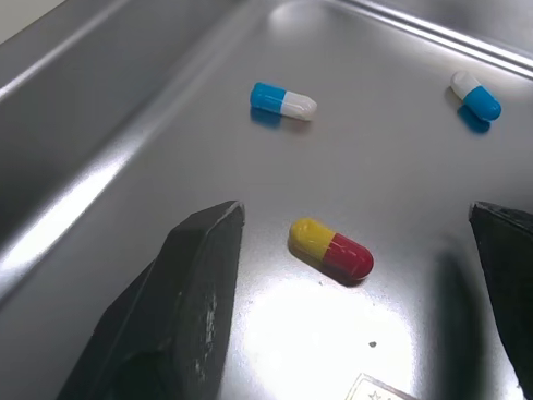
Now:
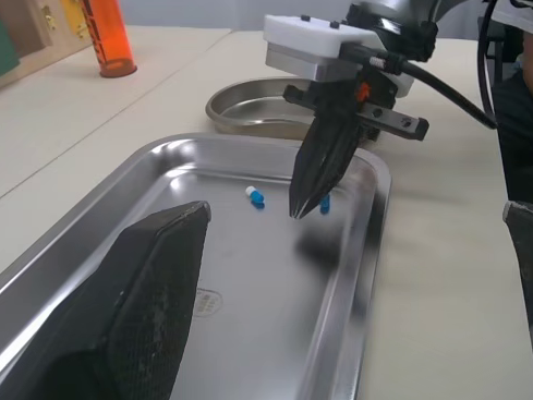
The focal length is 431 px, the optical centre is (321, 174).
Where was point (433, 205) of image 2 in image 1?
out of view
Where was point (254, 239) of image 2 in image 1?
hidden
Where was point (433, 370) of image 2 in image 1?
out of view
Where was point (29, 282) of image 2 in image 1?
out of view
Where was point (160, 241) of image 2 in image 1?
on the gripper
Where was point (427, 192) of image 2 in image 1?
out of view
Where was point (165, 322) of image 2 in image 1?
on the gripper
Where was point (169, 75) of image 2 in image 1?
out of view
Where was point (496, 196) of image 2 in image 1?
out of view
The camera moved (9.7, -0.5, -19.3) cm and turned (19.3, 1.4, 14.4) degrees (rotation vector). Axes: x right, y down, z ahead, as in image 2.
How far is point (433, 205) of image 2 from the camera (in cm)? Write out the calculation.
Same point in image 1: out of view, so can't triangulate
Depth by eye ≈ 32.2 cm
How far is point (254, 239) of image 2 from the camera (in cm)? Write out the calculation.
Same point in image 1: hidden, so can't triangulate
Depth by eye ≈ 29.4 cm
